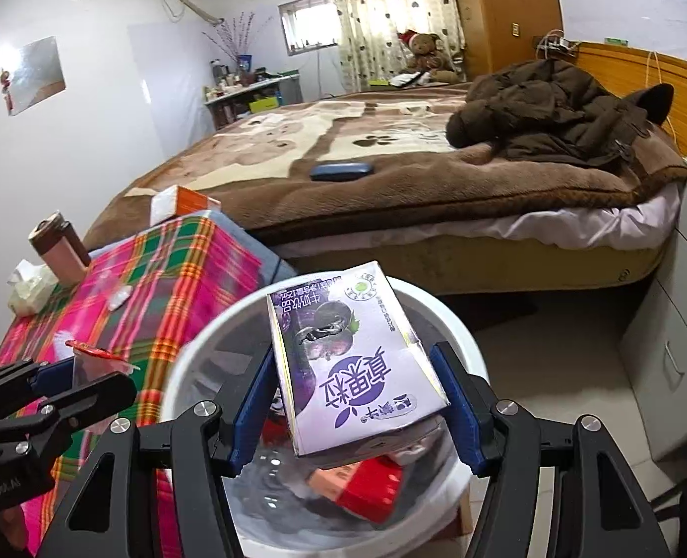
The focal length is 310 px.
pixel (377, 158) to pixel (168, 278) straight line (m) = 0.54
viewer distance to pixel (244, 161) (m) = 0.88
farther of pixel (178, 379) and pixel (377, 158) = pixel (377, 158)
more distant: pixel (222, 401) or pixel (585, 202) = pixel (585, 202)
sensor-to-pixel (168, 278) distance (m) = 0.34
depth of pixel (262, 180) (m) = 0.70
